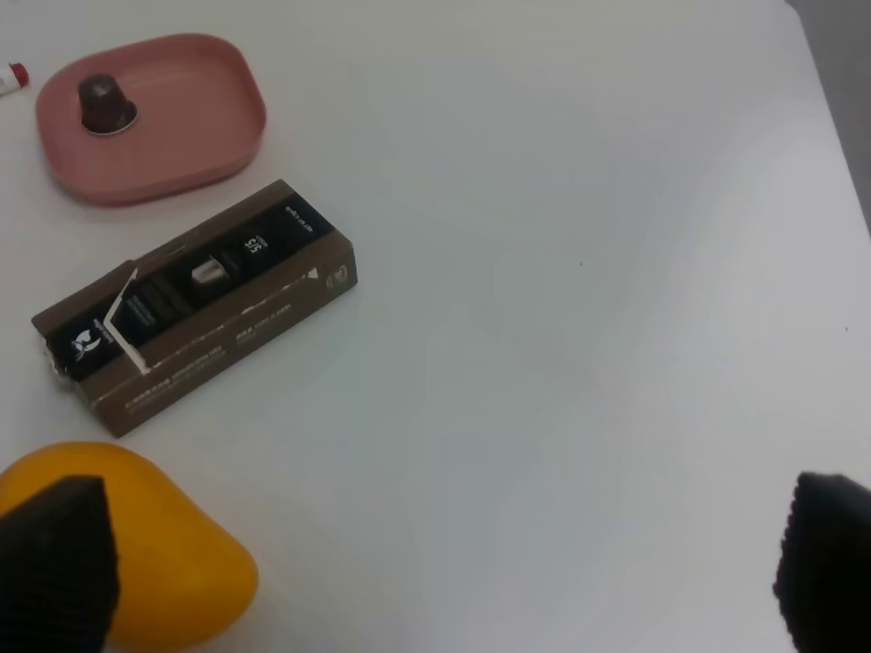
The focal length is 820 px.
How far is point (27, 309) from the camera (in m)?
0.449
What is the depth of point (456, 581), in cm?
35.7
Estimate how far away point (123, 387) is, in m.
0.383
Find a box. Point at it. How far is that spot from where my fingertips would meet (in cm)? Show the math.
Where the fingertips would meet: pixel (464, 541), depth ≈ 12.0 cm
Box: pixel (206, 305), depth ≈ 40.9 cm
Forward = object depth - fingertip depth = 40.9 - 12.0 = 28.9 cm
Right of the fingertips ≈ -11.7 cm
Down from the fingertips ≈ -4.4 cm
Total distance = √(forward² + right² + down²) = √(28.9² + (-11.7)² + (-4.4)²) = 31.5 cm
